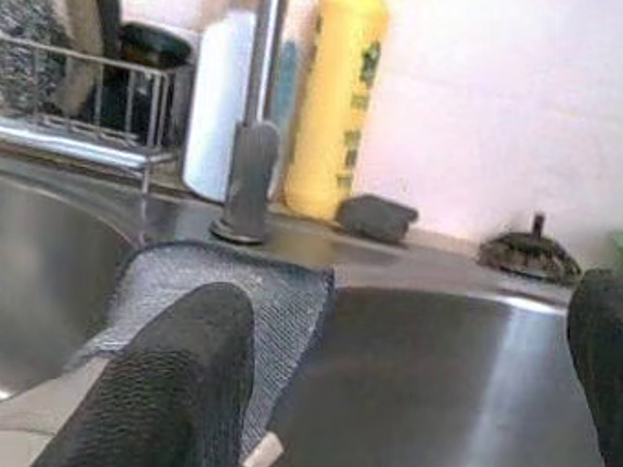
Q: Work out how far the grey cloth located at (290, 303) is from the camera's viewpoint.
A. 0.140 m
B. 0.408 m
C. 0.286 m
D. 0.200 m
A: B
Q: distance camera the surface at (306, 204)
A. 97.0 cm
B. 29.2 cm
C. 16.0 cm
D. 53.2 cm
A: D
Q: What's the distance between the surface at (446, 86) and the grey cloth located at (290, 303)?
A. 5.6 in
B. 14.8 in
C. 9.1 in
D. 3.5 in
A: C
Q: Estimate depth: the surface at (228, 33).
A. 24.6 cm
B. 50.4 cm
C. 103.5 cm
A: B
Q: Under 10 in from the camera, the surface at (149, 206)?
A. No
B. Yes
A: A
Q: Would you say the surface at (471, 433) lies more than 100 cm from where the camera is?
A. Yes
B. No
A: B
